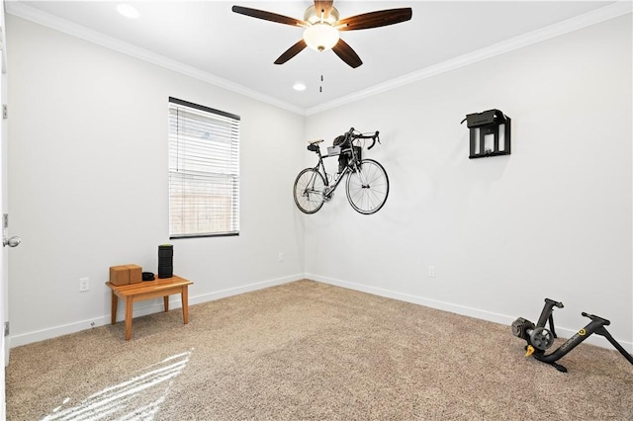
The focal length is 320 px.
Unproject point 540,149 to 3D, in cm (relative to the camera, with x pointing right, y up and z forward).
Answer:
(205, 56, 291)

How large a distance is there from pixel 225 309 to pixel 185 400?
1.68 metres

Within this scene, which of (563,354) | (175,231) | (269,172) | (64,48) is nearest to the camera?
(563,354)

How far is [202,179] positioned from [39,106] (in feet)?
5.24

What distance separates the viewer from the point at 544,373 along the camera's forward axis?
219cm

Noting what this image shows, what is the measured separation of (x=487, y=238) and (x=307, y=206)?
7.95 feet

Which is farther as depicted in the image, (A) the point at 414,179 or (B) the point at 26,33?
(A) the point at 414,179

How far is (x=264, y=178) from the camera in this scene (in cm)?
449

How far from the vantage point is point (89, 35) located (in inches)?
114

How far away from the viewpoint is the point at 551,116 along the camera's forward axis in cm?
286

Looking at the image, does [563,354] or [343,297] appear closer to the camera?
[563,354]

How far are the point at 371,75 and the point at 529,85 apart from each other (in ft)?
5.37

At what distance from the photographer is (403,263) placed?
12.8ft

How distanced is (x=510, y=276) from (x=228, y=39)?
140 inches

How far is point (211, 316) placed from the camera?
10.8ft

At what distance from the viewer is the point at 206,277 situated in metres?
3.83

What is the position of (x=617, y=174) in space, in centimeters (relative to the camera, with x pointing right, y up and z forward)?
(243, 29, 256)

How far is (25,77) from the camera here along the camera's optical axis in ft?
8.54

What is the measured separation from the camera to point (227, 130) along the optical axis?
409 centimetres

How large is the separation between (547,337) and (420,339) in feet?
3.01

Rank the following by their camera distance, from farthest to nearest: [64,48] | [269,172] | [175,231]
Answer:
[269,172], [175,231], [64,48]

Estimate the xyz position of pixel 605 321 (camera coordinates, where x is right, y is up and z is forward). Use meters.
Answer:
(1.92, -0.74, 2.11)

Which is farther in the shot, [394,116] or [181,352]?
[394,116]
